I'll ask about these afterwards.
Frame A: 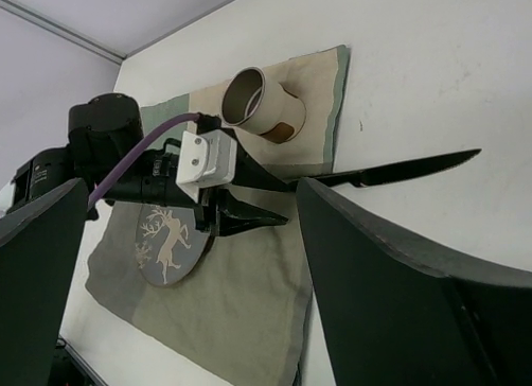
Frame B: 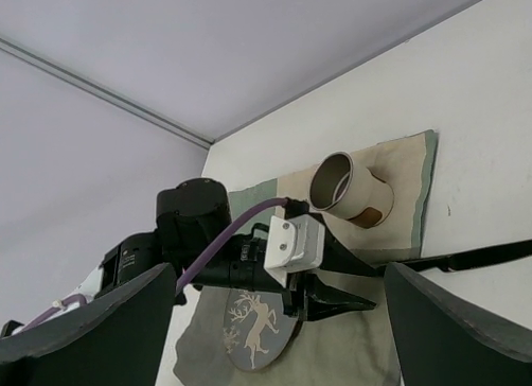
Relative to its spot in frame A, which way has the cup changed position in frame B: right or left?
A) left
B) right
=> B
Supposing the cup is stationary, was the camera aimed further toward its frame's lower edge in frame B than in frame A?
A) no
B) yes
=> A
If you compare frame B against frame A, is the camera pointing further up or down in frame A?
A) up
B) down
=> B
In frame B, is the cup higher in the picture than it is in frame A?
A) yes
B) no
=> B
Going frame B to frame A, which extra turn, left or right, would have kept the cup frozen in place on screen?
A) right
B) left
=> B
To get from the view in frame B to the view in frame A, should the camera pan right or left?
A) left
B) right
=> B
